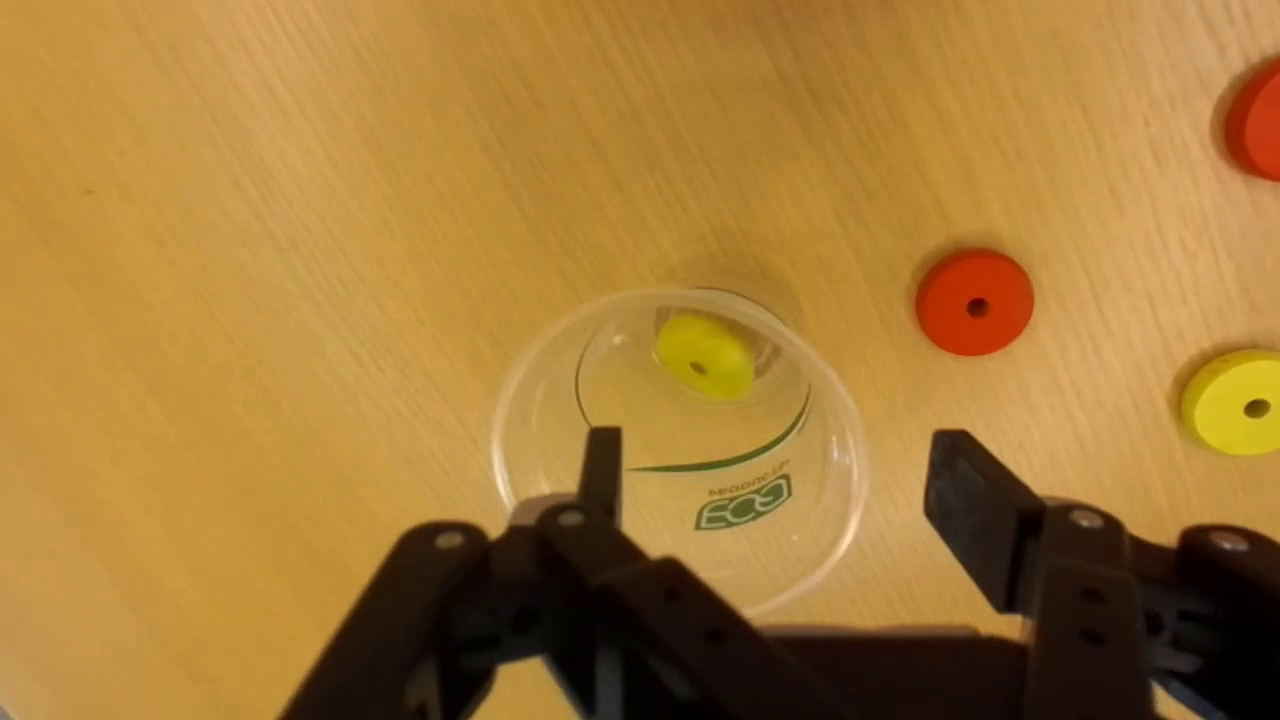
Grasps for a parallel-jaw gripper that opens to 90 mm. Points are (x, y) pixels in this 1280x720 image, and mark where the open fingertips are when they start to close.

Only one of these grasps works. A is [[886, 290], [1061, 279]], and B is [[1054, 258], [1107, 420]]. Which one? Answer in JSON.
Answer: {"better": "A", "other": "misses"}

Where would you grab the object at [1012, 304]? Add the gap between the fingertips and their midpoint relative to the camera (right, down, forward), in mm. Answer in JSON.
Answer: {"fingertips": [[897, 347], [1052, 247]], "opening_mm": 60, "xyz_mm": [115, -23, 258]}

